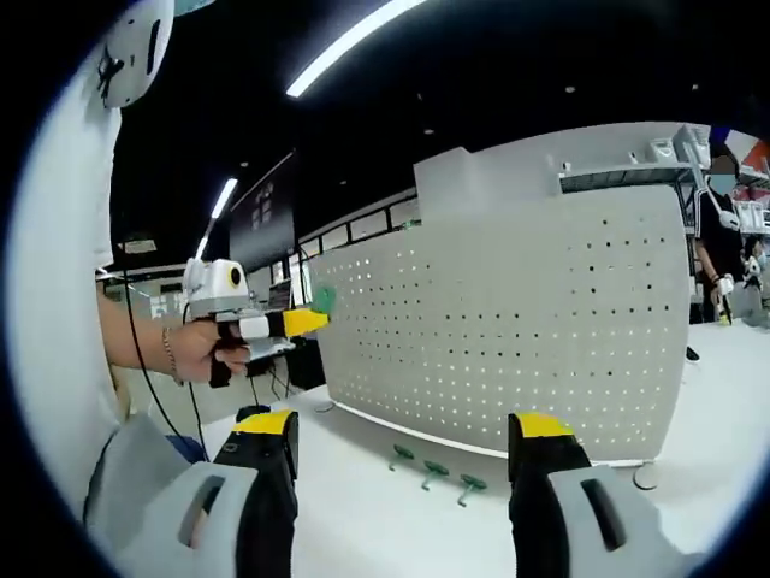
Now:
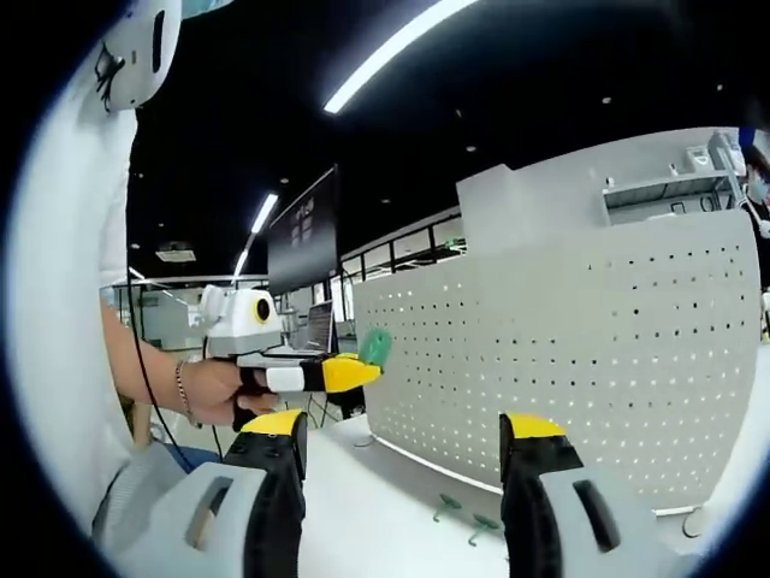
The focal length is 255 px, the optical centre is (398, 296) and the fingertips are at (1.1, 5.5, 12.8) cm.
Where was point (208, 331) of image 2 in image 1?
[189, 298]
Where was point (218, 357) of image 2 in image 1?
[199, 317]
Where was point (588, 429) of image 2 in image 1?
[536, 396]
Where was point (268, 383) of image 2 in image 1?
[241, 332]
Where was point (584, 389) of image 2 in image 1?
[530, 359]
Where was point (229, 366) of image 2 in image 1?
[208, 323]
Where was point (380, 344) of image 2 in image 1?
[326, 296]
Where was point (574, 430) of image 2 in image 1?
[523, 398]
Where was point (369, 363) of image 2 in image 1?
[319, 312]
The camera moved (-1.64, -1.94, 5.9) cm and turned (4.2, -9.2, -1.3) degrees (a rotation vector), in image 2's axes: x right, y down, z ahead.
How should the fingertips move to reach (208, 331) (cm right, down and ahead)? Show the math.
Match in image 1: (189, 298)
Lens distortion: too large to triangulate
Estimated depth ≈ 20.1 cm
Right of the camera ≈ -19.0 cm
Down from the camera ≈ 3.6 cm
Offset = (right, down, depth) - fingertips = (-19.0, 3.6, 20.1) - (1.1, 5.5, 12.8) = (-20.1, -1.9, 7.3) cm
Between the fingers? no
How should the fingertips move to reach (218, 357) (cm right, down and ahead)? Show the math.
Match in image 1: (199, 317)
Lens distortion: too large to triangulate
Estimated depth ≈ 20.0 cm
Right of the camera ≈ -17.8 cm
Down from the camera ≈ 6.0 cm
Offset = (right, down, depth) - fingertips = (-17.8, 6.0, 20.0) - (1.1, 5.5, 12.8) = (-18.9, 0.5, 7.2) cm
Between the fingers? no
